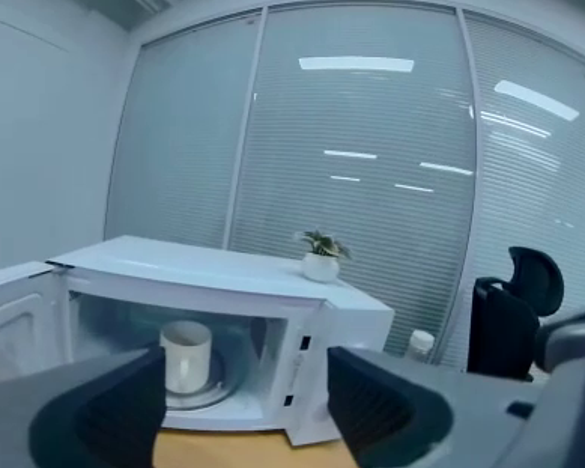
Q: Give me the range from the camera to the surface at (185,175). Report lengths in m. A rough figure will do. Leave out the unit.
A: 1.19
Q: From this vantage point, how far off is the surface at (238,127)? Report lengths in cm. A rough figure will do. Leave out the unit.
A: 111
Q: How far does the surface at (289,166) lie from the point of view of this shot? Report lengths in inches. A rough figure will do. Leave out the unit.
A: 41
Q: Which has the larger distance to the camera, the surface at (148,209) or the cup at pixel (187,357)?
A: surface at (148,209)
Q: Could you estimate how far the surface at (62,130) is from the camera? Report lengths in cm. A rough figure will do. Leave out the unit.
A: 100
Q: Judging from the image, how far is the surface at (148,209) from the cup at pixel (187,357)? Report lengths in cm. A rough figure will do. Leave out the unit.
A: 129
